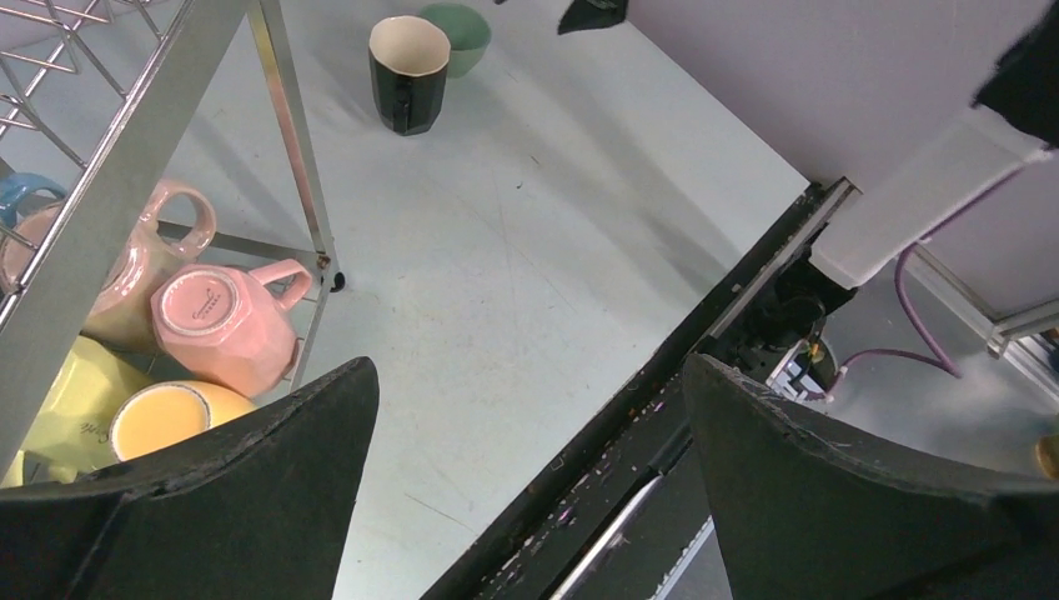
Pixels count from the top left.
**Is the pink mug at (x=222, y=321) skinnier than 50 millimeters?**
no

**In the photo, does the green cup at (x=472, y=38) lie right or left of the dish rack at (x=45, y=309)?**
right

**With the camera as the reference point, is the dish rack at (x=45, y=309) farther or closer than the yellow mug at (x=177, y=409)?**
closer

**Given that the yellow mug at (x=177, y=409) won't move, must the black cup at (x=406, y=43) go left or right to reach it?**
left

